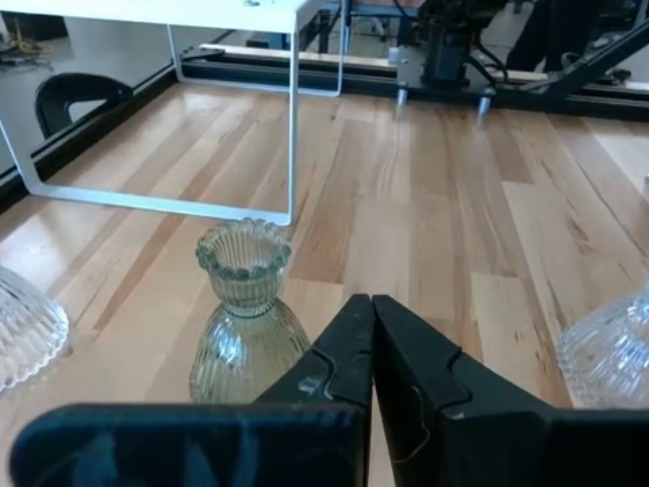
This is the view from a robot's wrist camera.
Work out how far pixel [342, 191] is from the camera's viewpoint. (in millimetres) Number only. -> 399
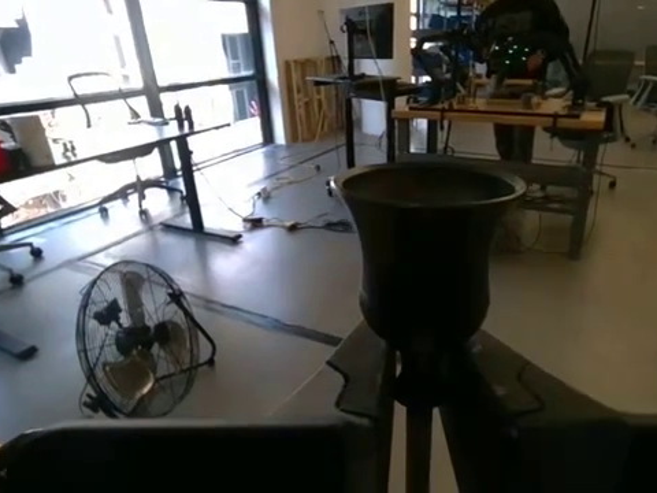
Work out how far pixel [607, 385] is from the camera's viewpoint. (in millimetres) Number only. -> 1681
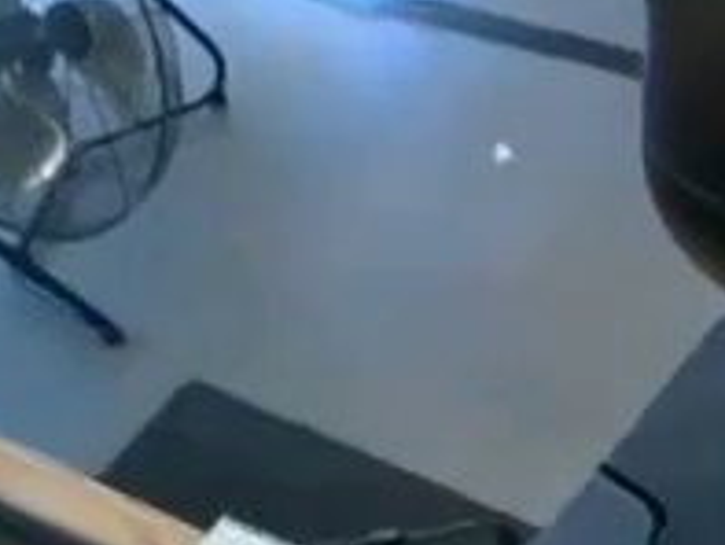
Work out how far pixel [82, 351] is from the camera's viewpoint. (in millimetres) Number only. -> 1847
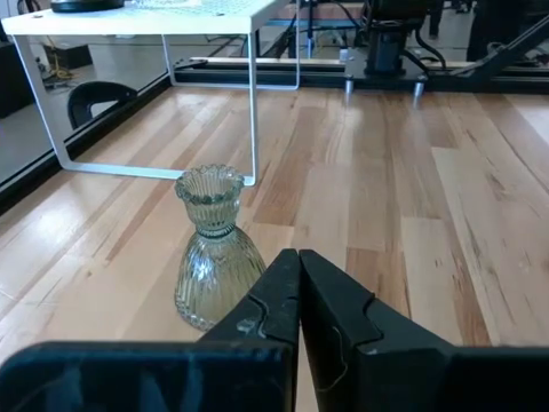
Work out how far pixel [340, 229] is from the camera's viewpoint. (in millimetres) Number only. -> 319
